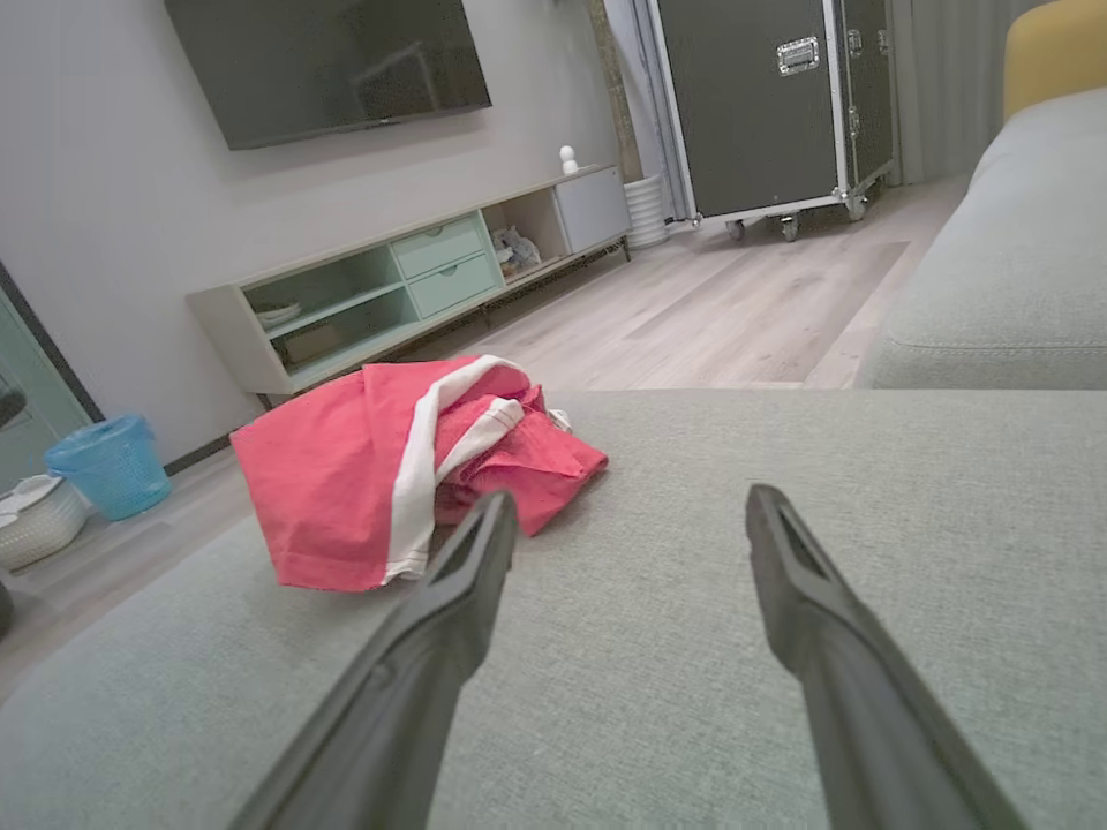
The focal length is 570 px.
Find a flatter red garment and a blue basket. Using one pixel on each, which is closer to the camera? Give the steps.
Flatter red garment: pixel (374, 457), depth ≈ 33.0 cm
Blue basket: pixel (102, 457), depth ≈ 155.1 cm
Compare the depths: 33.0 < 155.1
Answer: flatter red garment
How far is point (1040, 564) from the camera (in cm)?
21.1
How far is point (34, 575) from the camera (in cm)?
146.8
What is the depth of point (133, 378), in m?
1.714
